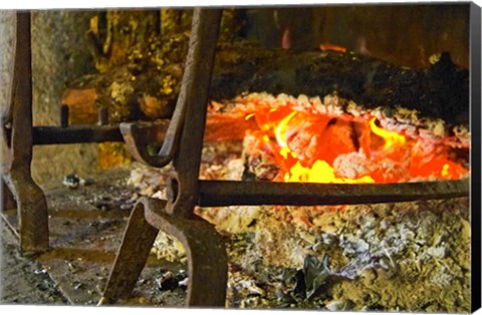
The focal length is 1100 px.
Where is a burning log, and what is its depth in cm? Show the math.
Position in the image: (282, 79)
Endpoints: (68, 88), (466, 82)
Span in the image = √((466 − 68)² + (88 − 82)²) = 398 px
True span ≈ 58.3 cm
Distance from the camera = focal length × true span ÷ span in the image = 1100 × 58.3 ÷ 398 = 161.1 cm
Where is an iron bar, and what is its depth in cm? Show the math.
Position in the image: (323, 192)
Endpoints: (199, 194), (468, 190)
Span in the image = √((468 − 199)² + (194 − 190)²) = 269 px
True span ≈ 32.4 cm
Distance from the camera = focal length × true span ÷ span in the image = 1100 × 32.4 ÷ 269 = 132.5 cm
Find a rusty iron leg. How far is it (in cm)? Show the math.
Position in the image: (195, 251)
Endpoints: (123, 243), (226, 268)
Span in the image = √((226 − 123)² + (268 − 243)²) = 106 px
True span ≈ 11.6 cm
Distance from the camera = focal length × true span ÷ span in the image = 1100 × 11.6 ÷ 106 = 120.4 cm
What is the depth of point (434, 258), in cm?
141.5
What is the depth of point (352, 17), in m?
1.572
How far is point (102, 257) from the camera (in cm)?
152.2
